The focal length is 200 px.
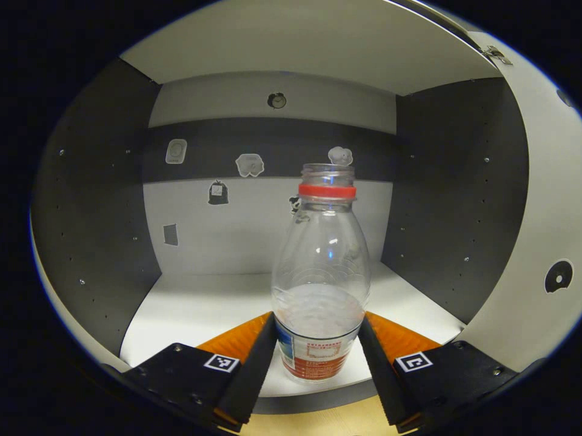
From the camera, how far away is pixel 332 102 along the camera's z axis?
0.959 feet

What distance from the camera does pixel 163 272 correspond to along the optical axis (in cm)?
32.6

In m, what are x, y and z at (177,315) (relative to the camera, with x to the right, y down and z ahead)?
(-0.178, 0.162, 0.220)

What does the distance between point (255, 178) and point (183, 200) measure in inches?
5.24

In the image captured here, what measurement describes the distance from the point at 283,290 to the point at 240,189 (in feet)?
0.813

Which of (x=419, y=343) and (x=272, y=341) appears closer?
(x=419, y=343)

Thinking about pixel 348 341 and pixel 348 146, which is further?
pixel 348 146

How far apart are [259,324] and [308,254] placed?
0.074 meters

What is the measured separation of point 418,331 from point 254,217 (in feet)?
1.085

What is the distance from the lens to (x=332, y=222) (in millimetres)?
94

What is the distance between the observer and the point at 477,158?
15.1 centimetres

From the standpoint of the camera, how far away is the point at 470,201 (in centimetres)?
17.3

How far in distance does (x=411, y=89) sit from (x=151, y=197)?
53.8cm

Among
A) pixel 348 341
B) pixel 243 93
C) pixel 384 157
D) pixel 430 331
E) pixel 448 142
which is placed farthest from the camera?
pixel 384 157

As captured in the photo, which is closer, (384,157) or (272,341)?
(272,341)

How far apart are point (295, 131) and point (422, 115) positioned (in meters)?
0.232

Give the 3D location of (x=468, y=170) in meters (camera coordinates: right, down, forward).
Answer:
(0.234, -0.076, 0.170)

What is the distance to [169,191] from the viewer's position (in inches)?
11.36

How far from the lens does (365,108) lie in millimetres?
302

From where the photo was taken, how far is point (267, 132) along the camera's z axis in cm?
29.4

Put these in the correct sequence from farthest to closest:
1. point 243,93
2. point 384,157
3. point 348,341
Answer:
1. point 384,157
2. point 243,93
3. point 348,341

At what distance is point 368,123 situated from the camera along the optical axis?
0.312m

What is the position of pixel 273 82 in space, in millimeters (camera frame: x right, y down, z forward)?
(-42, -275, 266)
